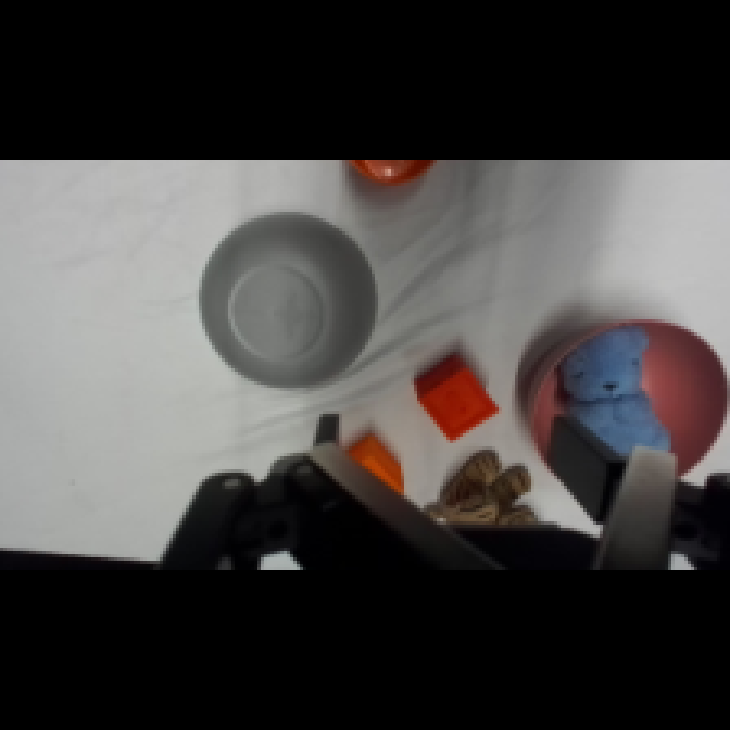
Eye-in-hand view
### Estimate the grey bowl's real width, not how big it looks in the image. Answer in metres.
Around 0.161 metres, I'd say.

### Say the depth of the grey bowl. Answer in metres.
I'd say 0.343 metres.

